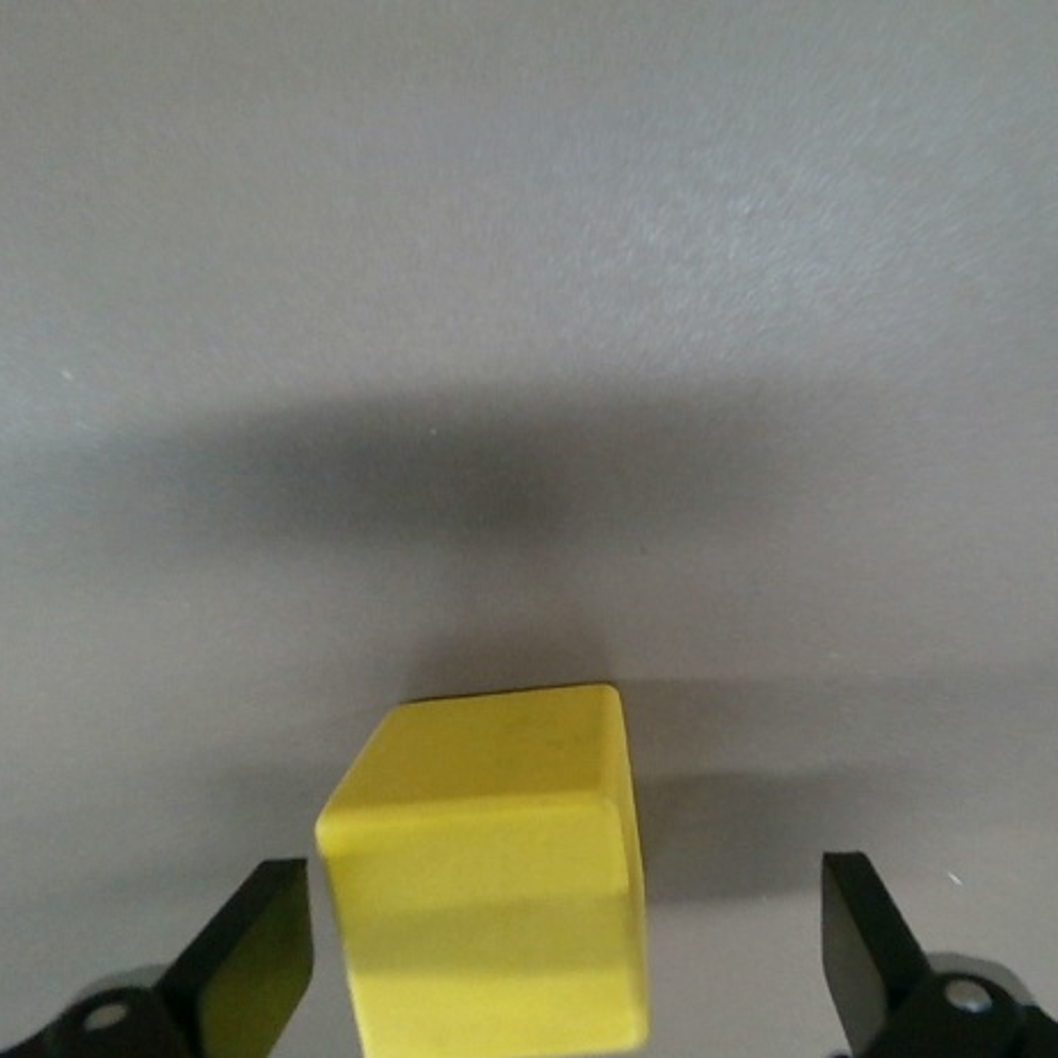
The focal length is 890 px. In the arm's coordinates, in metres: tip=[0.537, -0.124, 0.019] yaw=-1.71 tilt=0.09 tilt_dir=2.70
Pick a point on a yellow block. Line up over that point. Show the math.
Yellow block: at (497, 906)
Spot straight below the gripper: (566, 873)
Error right in the picture ≈ -0.011 m
Error up in the picture ≈ 0.005 m (measured parallel to the ground, though from here the point appears below the landing spot)
Picture right, in the arm's axes = (cos(yaw), sin(yaw)) = (cos(-1.71), sin(-1.71)) = (-0.139, -0.990)
Picture up, in the arm's axes = (-sin(yaw), cos(yaw)) = (0.990, -0.139)
Move = error right × picture right + error up × picture up = -0.011 × (-0.139, -0.990) + 0.005 × (0.990, -0.139) = (0.006, 0.010) m
New position = tip + move = (0.537, -0.124) + (0.006, 0.010) = (0.543, -0.114) m
Distance to move = √(0.006² + 0.010²) = 0.012 m
Lined up already (within 0.02 m)? 0.012 < 0.02, so yes
